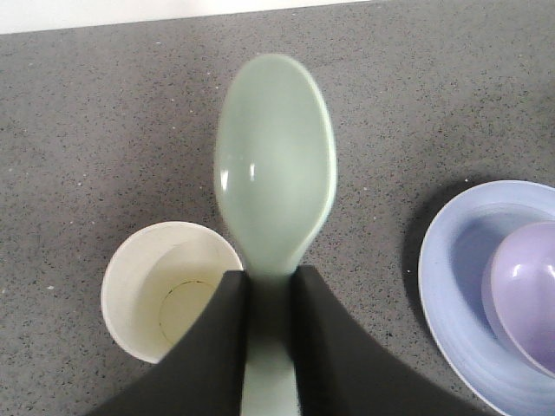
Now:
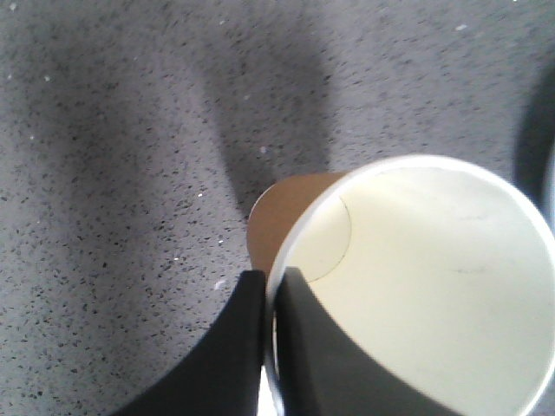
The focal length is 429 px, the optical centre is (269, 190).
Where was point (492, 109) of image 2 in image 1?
[379, 233]
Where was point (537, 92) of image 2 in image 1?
[410, 222]
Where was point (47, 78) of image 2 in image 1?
[93, 221]
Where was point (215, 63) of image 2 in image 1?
[196, 209]
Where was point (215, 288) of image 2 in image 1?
hidden
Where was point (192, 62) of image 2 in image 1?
[182, 209]
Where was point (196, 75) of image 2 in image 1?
[183, 217]
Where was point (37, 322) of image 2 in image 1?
[63, 382]
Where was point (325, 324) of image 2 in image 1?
on the gripper
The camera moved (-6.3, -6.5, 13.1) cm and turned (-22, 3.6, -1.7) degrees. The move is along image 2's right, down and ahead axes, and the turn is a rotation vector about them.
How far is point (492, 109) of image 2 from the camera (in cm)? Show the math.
Same point in image 1: (379, 233)
Lens distortion: small
Corrected for the turn = (379, 233) rotated by (22, -3.6, 1.7) degrees = (355, 68)
Shift in x = 355 - 492 = -137 px
Pixels from centre = 355 - 269 = 86 px
Depth = (focal length * move right - pixels from centre * move ahead) / shift = (429 * (-6.3) - 86 * 13.1) / (-137) = (-2702.7 - 1126.6) / (-137) = -3829.3 / (-137) = 28.0 cm
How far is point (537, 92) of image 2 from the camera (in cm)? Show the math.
Same point in image 1: (410, 222)
Lens distortion: small
Corrected for the turn = (410, 222) rotated by (22, -3.6, 1.7) degrees = (387, 58)
Shift in x = 387 - 537 = -150 px
Pixels from centre = 387 - 269 = 118 px
Depth = (focal length * move right - pixels from centre * move ahead) / shift = (429 * (-6.3) - 118 * 13.1) / (-150) = (-2702.7 - 1545.8) / (-150) = -4248.5 / (-150) = 28.3 cm
